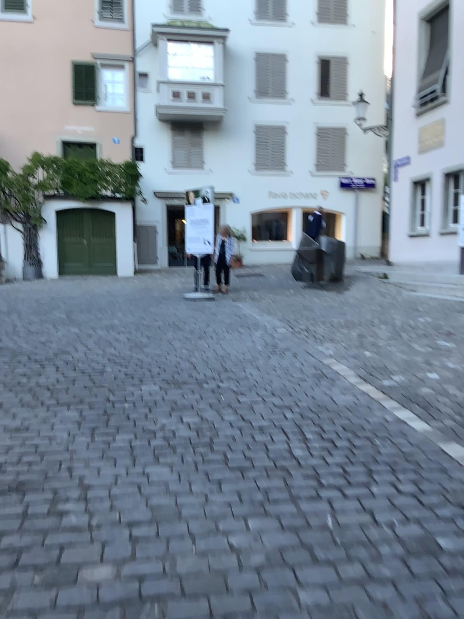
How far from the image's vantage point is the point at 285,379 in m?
4.66

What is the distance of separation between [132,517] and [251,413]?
1.54 meters

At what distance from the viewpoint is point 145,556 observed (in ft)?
6.90

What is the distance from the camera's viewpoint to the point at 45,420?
3.59 metres

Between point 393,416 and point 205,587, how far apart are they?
2282mm

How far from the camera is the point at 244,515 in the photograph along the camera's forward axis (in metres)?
2.43

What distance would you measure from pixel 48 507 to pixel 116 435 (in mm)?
900

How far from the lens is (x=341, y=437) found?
3.37 m

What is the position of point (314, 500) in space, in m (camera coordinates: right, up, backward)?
(0.42, -0.99, -2.58)

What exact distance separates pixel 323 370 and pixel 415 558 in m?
2.87

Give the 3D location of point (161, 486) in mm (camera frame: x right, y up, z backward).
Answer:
(-362, -960, -2686)

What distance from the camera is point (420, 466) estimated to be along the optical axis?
9.80 ft

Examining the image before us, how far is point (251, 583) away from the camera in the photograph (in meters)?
1.96

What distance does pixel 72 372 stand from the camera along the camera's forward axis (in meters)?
4.80

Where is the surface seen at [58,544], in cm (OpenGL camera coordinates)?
(-74, -103, -218)

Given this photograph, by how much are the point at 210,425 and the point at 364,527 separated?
1418 millimetres

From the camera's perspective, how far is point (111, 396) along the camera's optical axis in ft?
13.5
